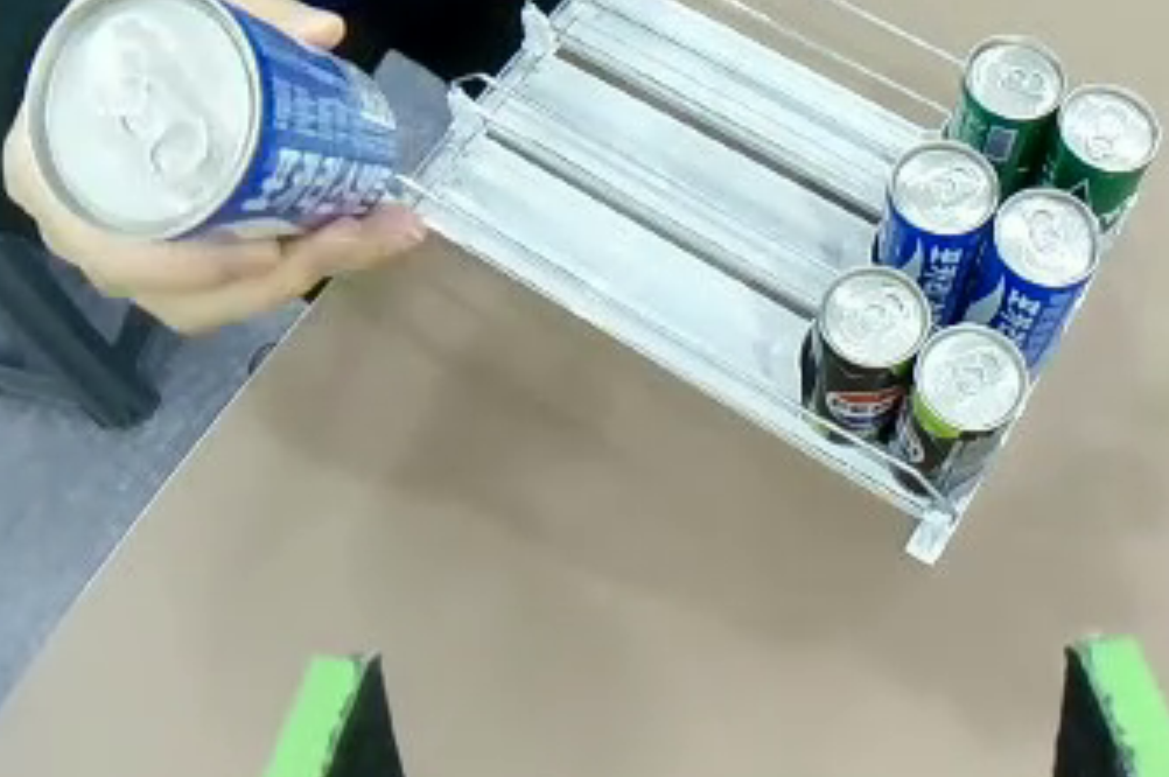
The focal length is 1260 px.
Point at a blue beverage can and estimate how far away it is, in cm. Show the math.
Position in the image: (1041, 260)
Opposite edges: (985, 257), (1084, 292)
Size in pixels = √((1084 - 985)² + (292 - 257)²) = 105 px
Real size ≈ 4.9 cm
Distance from the camera = focal length · real size / size in pixels = 1260 · 4.9 / 105 = 58.8 cm
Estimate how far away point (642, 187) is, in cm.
73.8
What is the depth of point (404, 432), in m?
0.676
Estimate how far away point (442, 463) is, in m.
0.669
